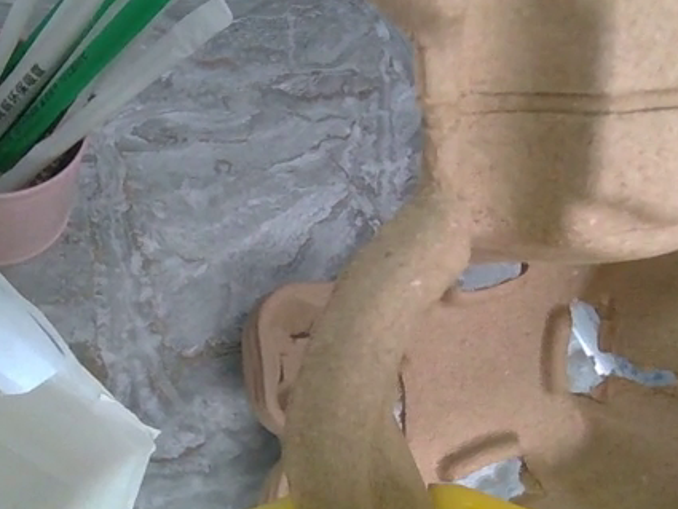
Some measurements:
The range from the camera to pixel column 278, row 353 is 42 cm.
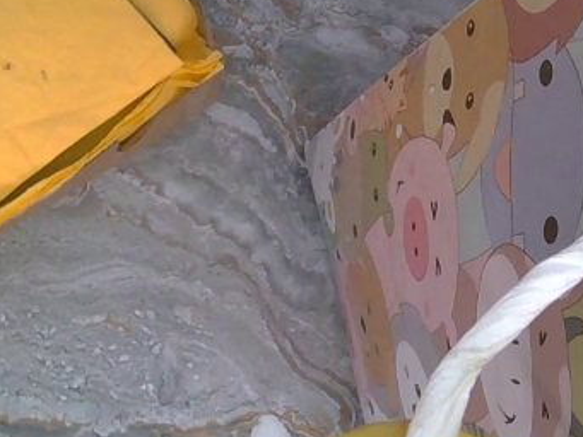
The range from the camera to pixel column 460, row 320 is 19 cm.
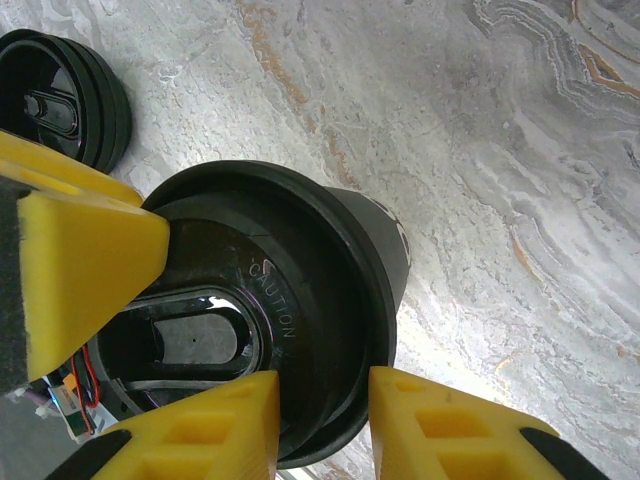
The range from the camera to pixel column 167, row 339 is 10 cm.
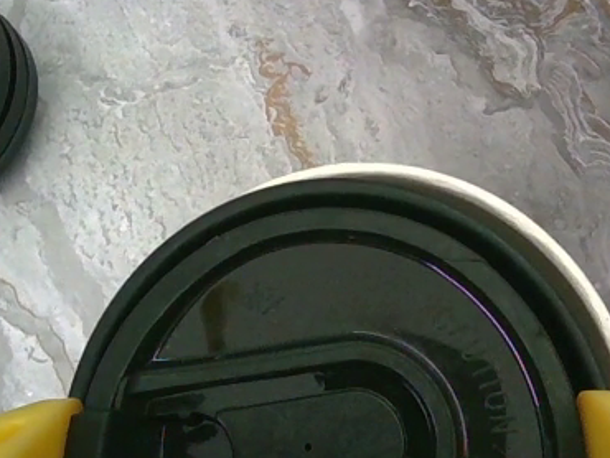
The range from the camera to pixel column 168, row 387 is 10 cm.
